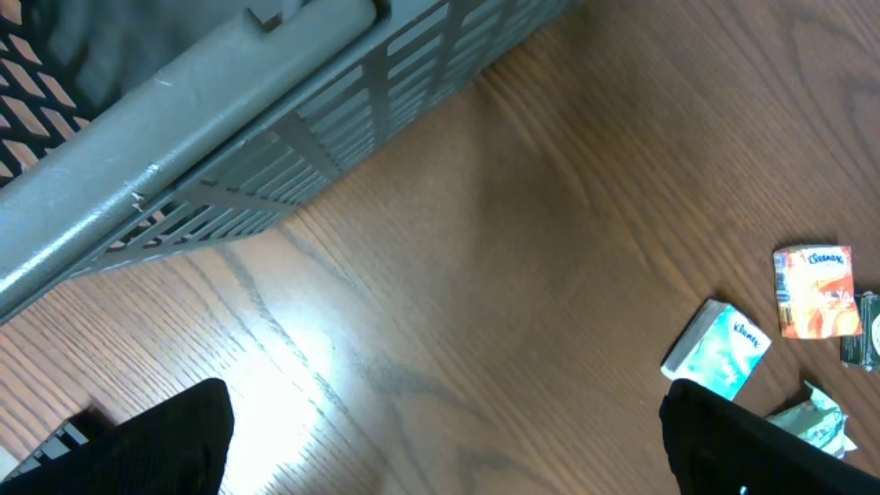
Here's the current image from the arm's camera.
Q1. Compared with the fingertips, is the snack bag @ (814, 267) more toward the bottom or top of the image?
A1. top

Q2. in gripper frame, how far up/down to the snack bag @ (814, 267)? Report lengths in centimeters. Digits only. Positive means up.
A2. -9.7

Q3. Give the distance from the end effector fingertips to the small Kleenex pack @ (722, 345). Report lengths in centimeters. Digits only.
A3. 33.6

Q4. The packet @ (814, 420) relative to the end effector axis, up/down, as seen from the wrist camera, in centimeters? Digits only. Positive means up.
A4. -20.9

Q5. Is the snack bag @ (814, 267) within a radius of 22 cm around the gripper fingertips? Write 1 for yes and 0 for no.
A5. 0

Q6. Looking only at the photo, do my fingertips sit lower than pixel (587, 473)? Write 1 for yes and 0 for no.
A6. 0

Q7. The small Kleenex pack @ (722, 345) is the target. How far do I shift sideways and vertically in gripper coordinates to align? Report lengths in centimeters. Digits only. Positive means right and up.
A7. (21.9, -14.9)

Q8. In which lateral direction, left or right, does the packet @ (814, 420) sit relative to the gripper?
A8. right

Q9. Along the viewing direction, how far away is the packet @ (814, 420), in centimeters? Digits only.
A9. 35.6

